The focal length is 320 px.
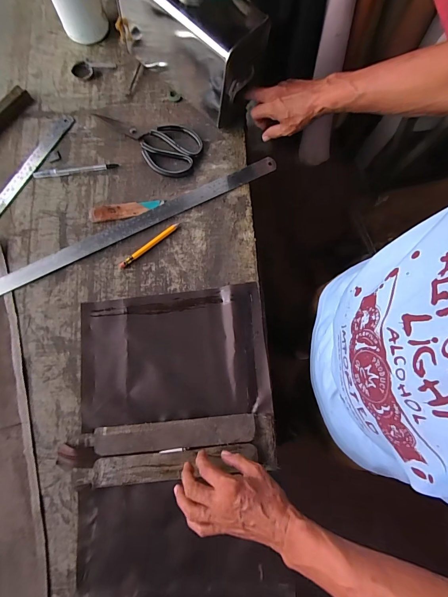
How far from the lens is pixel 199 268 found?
54.1 centimetres

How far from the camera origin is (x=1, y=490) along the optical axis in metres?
0.462

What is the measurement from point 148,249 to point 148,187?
12.2 centimetres

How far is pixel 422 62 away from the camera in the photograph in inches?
15.18

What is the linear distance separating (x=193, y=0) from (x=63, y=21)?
0.324 metres

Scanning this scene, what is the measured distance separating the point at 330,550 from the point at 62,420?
399 millimetres

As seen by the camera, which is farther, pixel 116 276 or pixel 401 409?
pixel 116 276

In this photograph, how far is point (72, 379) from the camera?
1.637 ft

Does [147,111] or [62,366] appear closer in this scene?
[62,366]

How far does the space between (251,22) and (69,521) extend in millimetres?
790

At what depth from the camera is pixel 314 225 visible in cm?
134.8

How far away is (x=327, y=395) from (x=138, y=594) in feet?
1.239

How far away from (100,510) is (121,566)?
0.079m

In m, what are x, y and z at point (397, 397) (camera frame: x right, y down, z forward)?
(0.146, 0.084, 0.266)

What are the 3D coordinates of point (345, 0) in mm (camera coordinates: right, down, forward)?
(430, -1058, 1120)

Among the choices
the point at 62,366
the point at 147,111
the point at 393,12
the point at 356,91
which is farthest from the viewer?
the point at 393,12

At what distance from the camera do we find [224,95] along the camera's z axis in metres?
0.544

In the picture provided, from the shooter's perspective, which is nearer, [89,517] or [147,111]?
[89,517]

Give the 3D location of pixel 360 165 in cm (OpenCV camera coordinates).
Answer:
(70.0, -68.1, 162.1)

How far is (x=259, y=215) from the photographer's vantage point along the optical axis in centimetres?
139.6

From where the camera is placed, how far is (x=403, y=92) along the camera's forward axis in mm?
409

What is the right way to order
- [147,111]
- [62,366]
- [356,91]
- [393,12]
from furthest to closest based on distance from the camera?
[393,12] > [147,111] > [62,366] > [356,91]

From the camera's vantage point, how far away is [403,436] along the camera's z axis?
0.913ft
